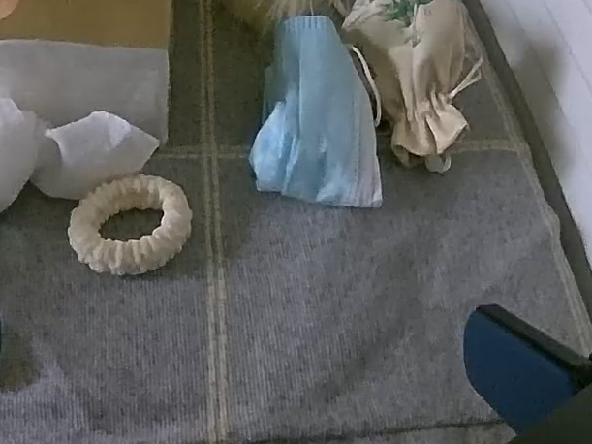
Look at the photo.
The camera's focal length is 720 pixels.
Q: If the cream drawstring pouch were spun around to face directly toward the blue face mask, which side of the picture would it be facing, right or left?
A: left
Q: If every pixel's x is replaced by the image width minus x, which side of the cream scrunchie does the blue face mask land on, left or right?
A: left
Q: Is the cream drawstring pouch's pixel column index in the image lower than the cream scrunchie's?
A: no
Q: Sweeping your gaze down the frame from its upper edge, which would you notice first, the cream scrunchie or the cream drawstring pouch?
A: the cream drawstring pouch
